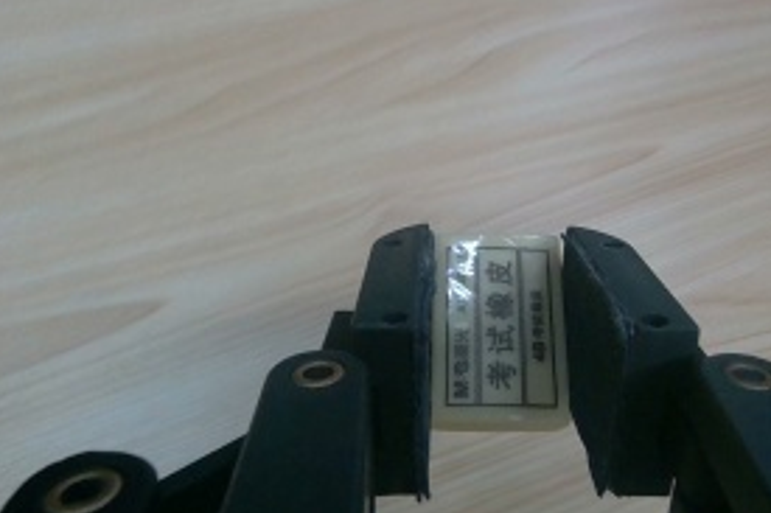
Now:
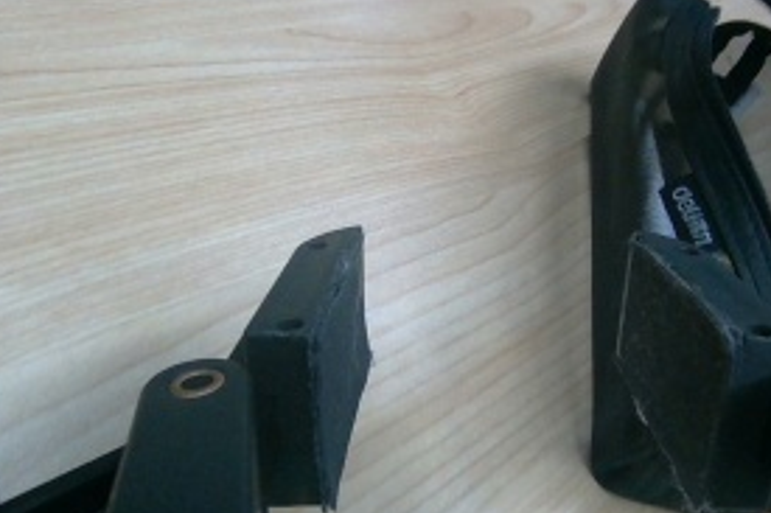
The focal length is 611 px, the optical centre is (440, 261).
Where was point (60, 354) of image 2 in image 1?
out of view
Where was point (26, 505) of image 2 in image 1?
on the gripper
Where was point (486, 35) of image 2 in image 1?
out of view
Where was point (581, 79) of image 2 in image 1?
out of view
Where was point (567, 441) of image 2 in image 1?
out of view
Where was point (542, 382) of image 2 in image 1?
out of view
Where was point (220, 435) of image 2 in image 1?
on the gripper
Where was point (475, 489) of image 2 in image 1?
out of view
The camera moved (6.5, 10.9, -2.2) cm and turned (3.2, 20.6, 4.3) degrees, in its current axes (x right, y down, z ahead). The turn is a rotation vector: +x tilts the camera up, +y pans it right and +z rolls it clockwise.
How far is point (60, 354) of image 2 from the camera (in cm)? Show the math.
In image 1: out of view, so can't triangulate
Estimated depth ~ 13.8 cm
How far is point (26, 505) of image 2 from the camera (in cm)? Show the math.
In image 1: it moves with the camera, so can't triangulate
Estimated depth ~ 5.9 cm
